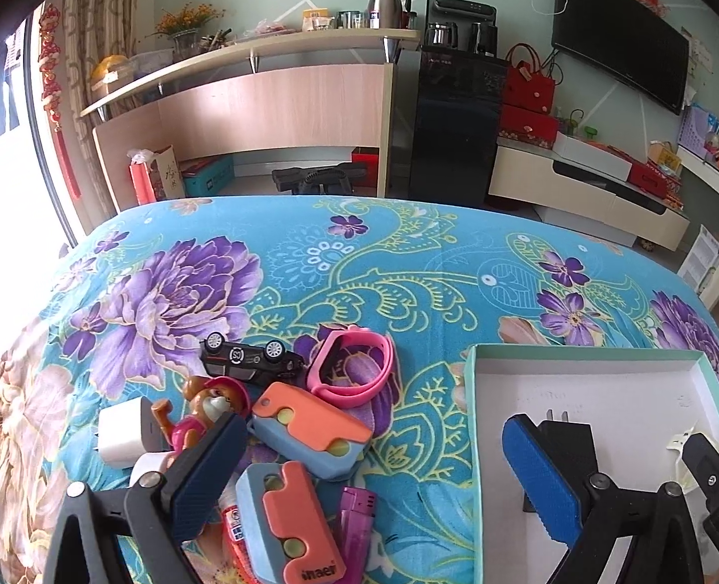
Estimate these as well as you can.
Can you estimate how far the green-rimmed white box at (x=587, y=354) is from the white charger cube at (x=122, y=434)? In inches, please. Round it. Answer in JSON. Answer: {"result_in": 13}
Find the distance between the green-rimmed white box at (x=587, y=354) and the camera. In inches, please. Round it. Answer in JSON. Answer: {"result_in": 7}
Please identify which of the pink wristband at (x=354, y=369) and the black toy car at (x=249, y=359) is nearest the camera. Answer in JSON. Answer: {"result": "black toy car"}
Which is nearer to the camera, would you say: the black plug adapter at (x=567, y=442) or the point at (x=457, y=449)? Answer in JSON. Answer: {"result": "black plug adapter at (x=567, y=442)"}
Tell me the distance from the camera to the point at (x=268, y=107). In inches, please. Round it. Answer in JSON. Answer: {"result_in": 47}
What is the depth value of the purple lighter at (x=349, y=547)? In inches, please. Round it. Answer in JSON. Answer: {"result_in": 4}
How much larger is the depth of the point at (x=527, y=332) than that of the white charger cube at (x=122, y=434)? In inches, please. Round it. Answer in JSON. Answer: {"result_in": 4}
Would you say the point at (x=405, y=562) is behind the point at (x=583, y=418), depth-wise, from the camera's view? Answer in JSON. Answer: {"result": false}
